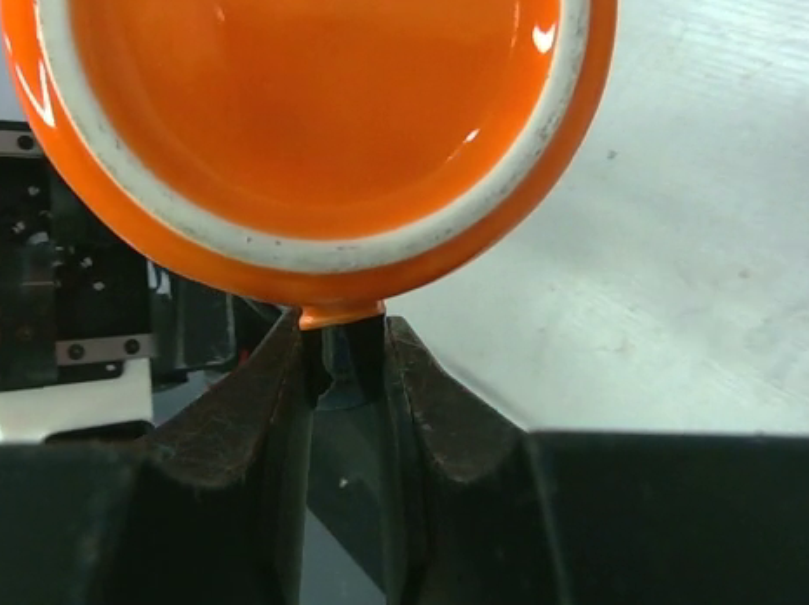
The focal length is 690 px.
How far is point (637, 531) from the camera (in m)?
0.031
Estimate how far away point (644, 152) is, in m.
0.368
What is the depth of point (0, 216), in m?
0.239
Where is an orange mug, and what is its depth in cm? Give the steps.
Location: (307, 49)
Opposite edges: (13, 74), (606, 74)
Apparent span = 606 - 13 = 593 px
True span ≈ 8.5 cm
Depth = focal length × true span / apparent span = 690 × 8.5 / 593 = 9.9 cm
